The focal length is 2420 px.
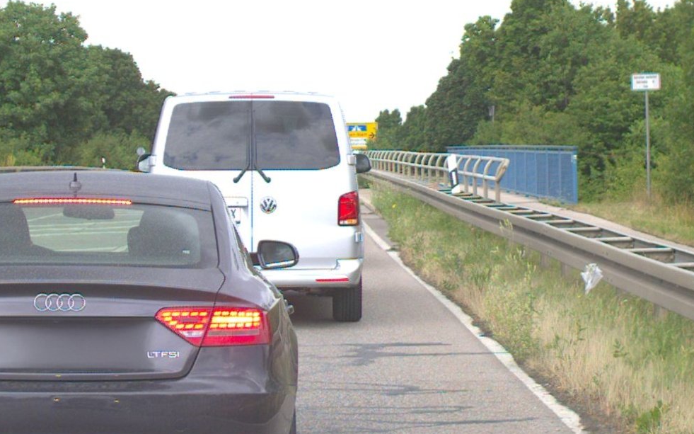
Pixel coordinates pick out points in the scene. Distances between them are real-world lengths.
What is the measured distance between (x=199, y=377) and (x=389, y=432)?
437cm

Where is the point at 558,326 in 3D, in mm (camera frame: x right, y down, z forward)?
(1530, 784, 17581)

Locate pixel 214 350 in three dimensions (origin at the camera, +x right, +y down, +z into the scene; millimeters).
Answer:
(-488, 486, 8928)

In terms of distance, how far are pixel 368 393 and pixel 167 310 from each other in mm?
6423

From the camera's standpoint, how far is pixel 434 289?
996 inches

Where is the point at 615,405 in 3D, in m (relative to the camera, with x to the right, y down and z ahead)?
(1.56, 1.08, 14.07)

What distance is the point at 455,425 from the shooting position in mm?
13488

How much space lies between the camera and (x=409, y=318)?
21.2 metres

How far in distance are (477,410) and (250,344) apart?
17.4ft

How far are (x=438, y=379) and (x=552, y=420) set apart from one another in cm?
239

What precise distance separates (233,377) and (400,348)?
9.49m

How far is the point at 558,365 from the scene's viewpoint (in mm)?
16421

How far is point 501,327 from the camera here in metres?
20.1

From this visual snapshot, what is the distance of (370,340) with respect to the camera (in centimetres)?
1924

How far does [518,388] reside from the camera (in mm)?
15402

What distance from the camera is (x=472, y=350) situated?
59.5 feet

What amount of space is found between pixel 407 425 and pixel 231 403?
4.70 meters

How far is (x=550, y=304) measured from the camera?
19.6 meters
